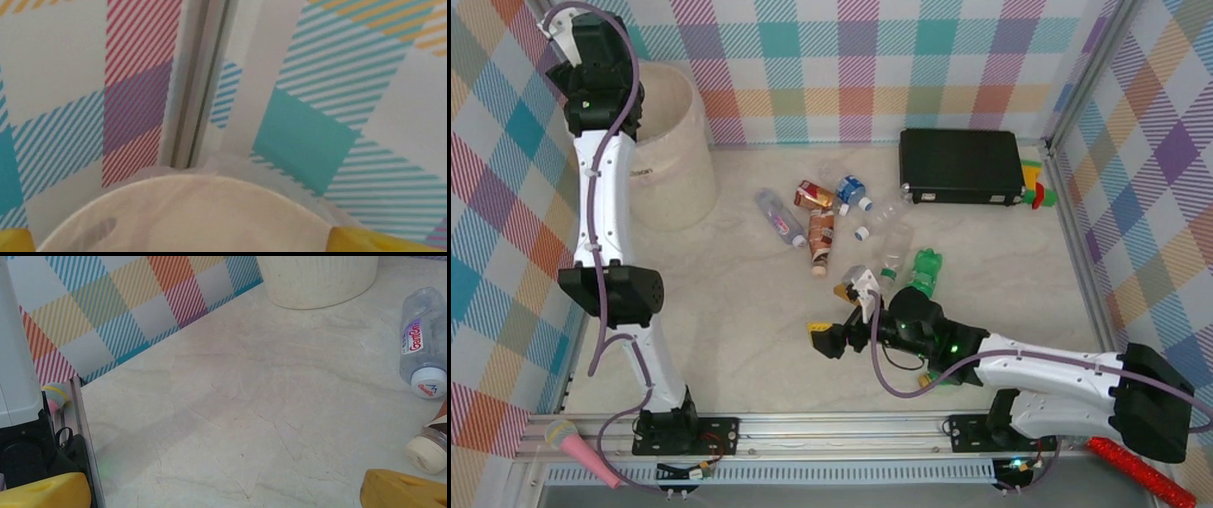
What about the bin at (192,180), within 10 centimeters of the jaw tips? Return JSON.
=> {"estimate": false}
